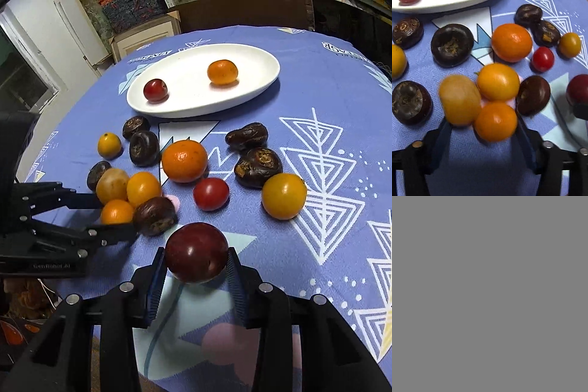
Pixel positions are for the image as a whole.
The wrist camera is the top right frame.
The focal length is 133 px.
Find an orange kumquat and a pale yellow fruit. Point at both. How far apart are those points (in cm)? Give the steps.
Orange kumquat: pixel (495, 121), depth ≈ 9.7 cm
Pale yellow fruit: pixel (459, 100), depth ≈ 9.2 cm
Difference in the image plane ≈ 3.1 cm
Depth difference = 9.7 - 9.2 = 0.5 cm
Straight-line distance = √(difference in the image plane² + depth difference²) = √(3.1² + 0.5²) = 3.1 cm
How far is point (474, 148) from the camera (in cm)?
11.7
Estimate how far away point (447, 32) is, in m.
0.114
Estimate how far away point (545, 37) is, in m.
0.151
